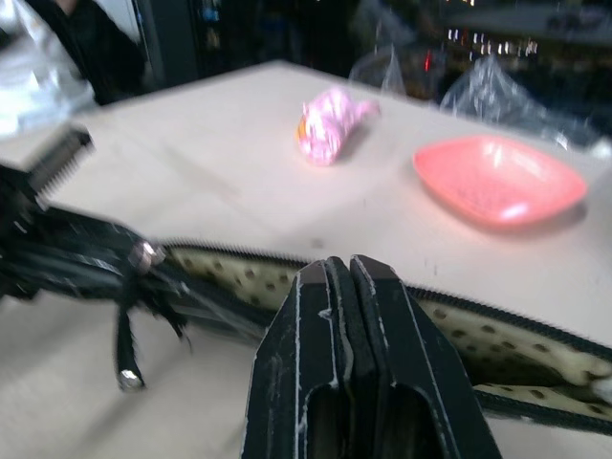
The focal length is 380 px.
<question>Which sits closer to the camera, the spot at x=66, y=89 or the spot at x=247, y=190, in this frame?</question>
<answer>the spot at x=247, y=190</answer>
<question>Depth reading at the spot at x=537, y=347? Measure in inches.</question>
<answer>4.0 inches</answer>
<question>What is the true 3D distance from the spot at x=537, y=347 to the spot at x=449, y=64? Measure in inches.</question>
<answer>39.8 inches</answer>
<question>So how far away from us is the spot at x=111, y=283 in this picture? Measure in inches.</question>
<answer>5.4 inches</answer>
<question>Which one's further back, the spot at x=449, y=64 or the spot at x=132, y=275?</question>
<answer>the spot at x=449, y=64</answer>
